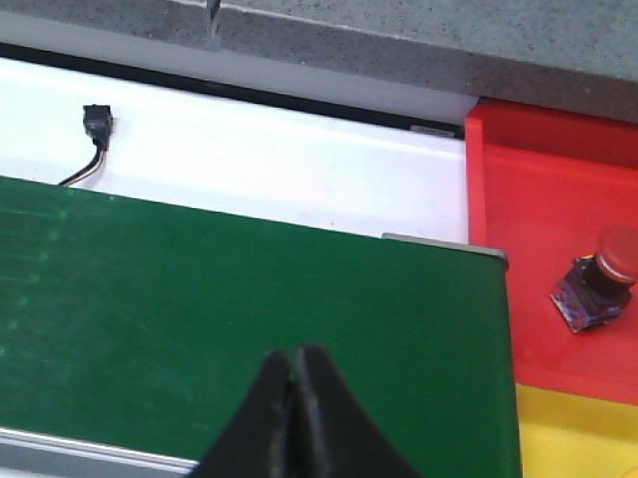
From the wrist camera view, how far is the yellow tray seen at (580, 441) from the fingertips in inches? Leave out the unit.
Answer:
13.0
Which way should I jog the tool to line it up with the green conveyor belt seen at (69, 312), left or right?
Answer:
left
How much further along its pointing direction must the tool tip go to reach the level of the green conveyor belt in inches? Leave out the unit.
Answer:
7.6
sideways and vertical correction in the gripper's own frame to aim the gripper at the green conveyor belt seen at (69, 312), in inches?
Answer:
left: 4.8, down: 3.4
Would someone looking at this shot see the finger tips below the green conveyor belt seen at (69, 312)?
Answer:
yes
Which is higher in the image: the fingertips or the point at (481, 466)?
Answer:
the fingertips
